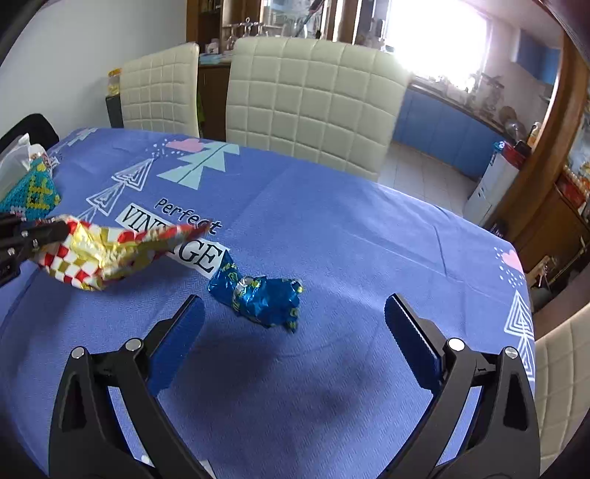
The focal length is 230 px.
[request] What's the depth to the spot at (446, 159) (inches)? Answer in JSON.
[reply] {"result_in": 85.0}
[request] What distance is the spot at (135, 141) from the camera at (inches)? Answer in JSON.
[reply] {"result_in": 14.3}
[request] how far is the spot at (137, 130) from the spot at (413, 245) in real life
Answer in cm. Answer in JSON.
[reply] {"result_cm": 60.3}
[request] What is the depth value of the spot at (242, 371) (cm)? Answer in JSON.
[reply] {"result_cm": 13.6}
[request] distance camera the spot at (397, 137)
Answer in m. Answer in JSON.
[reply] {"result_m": 2.293}
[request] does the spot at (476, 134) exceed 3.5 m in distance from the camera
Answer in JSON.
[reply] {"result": false}
